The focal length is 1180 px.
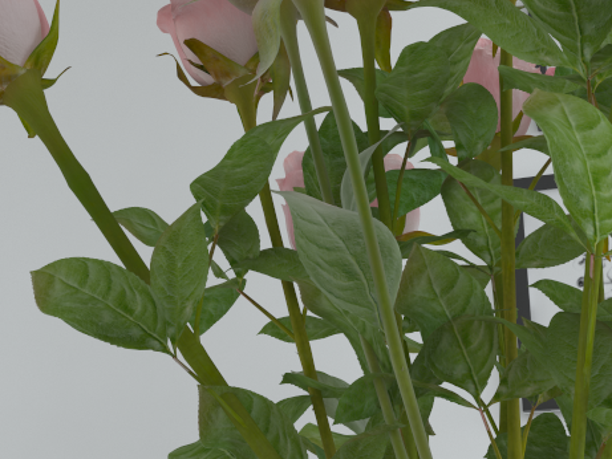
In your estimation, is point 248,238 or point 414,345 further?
point 414,345

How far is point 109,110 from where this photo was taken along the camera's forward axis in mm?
1793

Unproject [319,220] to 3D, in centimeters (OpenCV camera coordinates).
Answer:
(0, 0, 39)

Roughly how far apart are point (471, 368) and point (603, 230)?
108 millimetres

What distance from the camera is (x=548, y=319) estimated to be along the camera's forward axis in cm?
148

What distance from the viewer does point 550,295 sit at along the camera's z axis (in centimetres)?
43

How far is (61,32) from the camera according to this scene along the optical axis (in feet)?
6.13

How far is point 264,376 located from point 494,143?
3.41 ft

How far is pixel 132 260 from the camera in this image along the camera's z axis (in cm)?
43

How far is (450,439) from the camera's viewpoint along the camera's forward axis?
58.3 inches

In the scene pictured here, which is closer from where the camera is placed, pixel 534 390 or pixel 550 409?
pixel 534 390

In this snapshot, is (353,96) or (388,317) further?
(353,96)

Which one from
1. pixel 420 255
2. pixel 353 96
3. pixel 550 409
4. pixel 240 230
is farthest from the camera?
pixel 353 96

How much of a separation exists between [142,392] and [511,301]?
1.22 m

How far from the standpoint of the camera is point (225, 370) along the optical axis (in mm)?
1601

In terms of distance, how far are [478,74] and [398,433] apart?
23cm

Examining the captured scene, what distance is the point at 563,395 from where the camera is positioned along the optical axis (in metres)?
0.50

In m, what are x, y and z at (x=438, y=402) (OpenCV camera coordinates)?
(0.17, 0.22, 1.50)

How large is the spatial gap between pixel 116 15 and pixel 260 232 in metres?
0.45

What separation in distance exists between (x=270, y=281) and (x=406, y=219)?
1.02m

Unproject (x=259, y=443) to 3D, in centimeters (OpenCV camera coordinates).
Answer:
(-2, 8, 41)

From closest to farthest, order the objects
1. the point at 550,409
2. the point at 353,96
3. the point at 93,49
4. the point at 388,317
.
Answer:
the point at 388,317 → the point at 550,409 → the point at 353,96 → the point at 93,49

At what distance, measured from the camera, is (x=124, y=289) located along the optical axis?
1.28 ft
